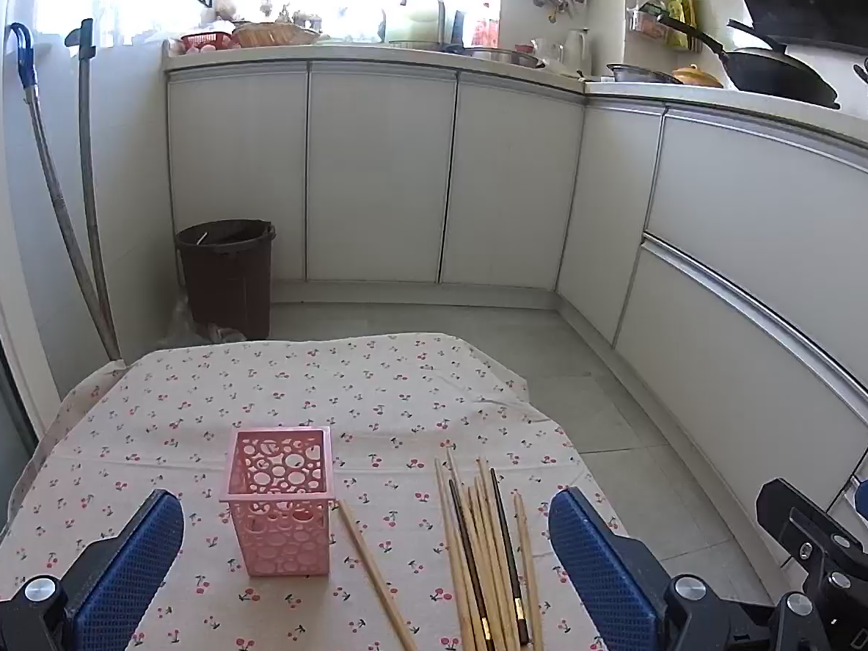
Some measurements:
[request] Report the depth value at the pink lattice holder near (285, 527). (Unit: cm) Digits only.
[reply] 30
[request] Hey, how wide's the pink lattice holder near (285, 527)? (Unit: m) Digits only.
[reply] 0.07
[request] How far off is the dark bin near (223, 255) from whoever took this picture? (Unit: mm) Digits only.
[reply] 988
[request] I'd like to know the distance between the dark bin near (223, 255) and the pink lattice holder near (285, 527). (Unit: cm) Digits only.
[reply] 83
